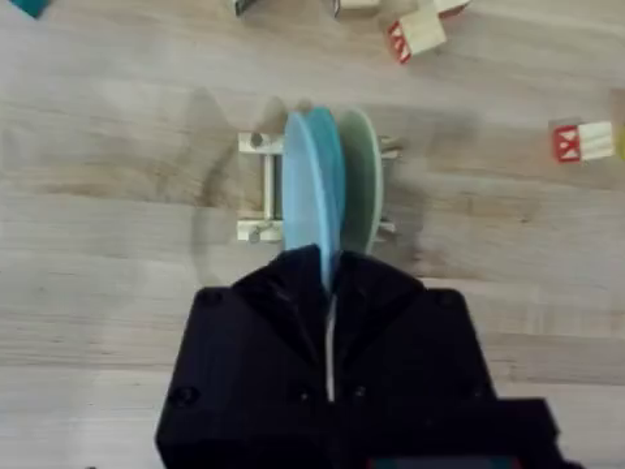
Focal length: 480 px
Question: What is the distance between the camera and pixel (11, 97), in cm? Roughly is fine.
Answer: 35 cm.

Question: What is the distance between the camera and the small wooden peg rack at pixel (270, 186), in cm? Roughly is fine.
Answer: 37 cm.

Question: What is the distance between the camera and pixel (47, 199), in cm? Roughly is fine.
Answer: 36 cm.

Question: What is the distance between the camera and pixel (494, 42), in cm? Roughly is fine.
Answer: 39 cm.

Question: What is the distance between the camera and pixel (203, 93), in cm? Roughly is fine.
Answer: 37 cm.

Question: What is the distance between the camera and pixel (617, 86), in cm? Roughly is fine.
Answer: 41 cm.

